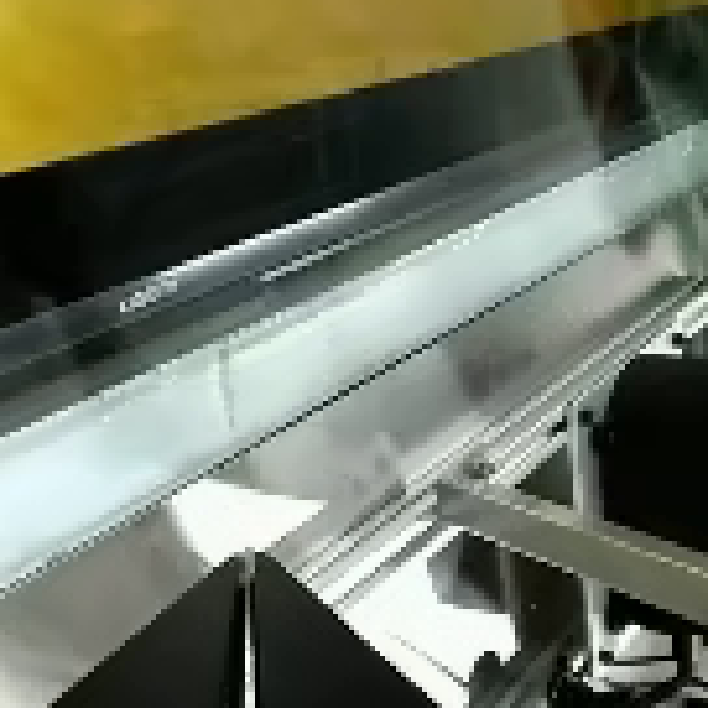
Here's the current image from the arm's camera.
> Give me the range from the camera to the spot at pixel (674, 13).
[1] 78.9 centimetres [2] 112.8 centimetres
1
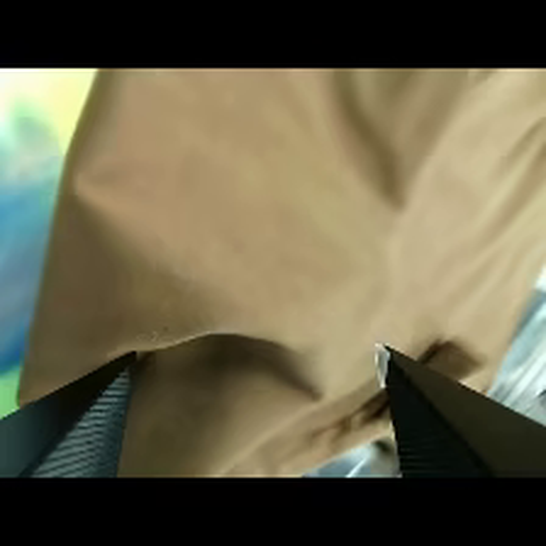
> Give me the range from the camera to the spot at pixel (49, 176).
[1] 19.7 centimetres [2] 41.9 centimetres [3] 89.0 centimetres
1
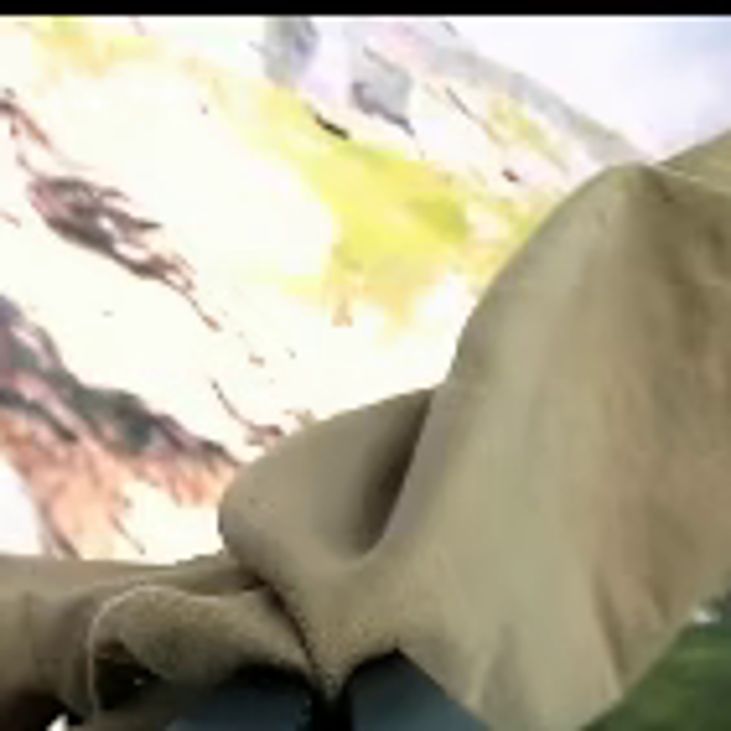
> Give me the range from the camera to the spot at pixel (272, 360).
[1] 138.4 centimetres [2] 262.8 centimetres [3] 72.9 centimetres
3
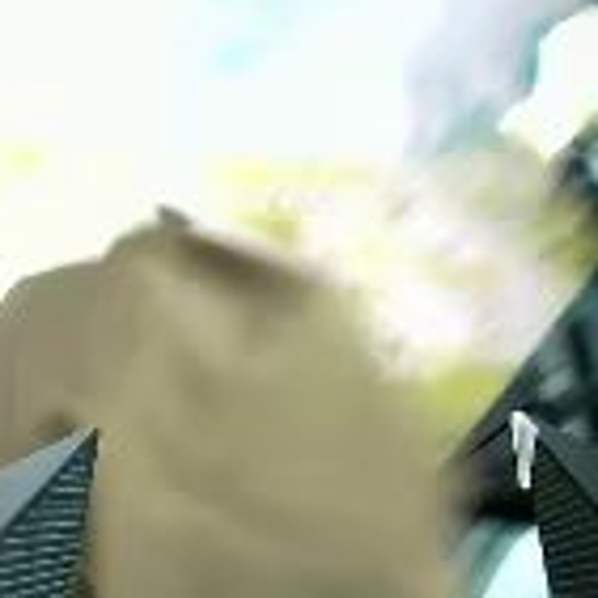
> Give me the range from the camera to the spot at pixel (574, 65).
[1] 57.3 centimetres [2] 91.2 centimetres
2
